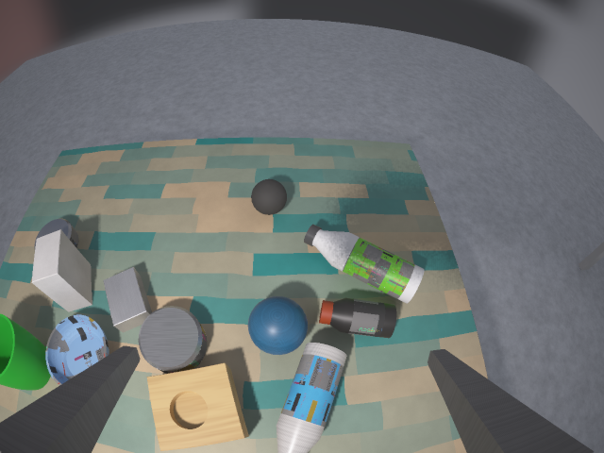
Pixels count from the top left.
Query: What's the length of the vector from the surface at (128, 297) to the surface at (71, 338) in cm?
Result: 12cm
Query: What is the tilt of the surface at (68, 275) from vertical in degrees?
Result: 0 degrees
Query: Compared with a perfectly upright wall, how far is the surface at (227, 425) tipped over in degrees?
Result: 90 degrees
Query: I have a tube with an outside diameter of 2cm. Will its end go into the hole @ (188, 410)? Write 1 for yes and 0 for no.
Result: 1
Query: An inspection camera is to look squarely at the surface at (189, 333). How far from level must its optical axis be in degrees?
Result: 90 degrees
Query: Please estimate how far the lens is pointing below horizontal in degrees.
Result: 53 degrees
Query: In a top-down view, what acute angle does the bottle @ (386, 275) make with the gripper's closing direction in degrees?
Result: 30 degrees
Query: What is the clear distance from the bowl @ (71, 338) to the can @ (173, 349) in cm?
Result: 5cm
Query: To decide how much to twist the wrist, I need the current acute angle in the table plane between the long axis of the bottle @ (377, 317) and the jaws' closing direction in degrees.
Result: 9 degrees
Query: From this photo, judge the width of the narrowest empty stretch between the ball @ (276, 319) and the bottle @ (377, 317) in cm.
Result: 2cm
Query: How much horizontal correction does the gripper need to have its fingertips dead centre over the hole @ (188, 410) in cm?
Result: 10cm
